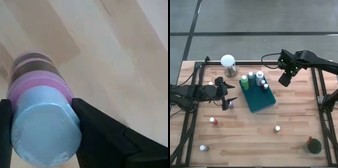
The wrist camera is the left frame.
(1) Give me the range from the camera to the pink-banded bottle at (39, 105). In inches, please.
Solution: 3 inches.
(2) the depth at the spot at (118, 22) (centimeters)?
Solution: 29 centimeters.
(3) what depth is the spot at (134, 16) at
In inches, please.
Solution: 12 inches.
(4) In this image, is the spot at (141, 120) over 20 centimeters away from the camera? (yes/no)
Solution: Yes.
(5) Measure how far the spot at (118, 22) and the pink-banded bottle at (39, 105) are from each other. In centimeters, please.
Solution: 23 centimeters.
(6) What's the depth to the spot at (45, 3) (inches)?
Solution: 11 inches.
